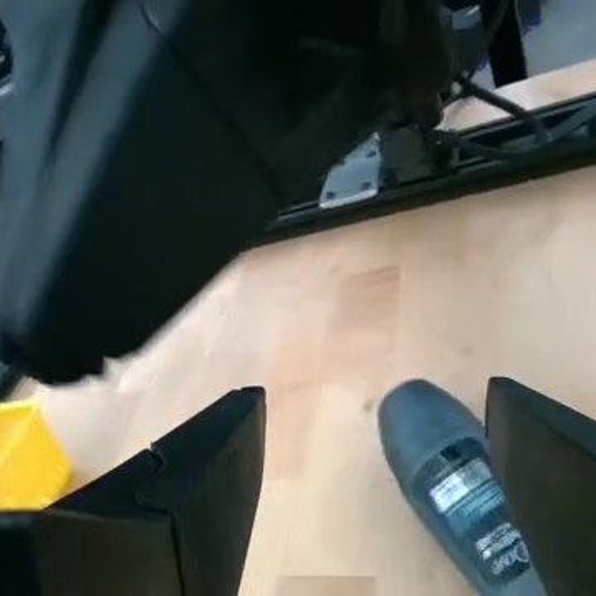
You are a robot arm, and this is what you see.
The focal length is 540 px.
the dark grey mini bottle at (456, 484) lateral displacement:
41 mm right
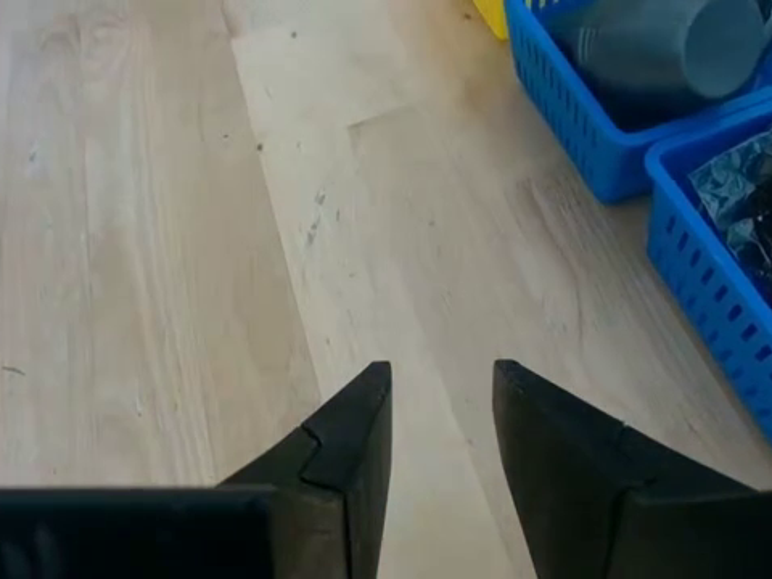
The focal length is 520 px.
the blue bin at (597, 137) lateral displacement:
64 mm right
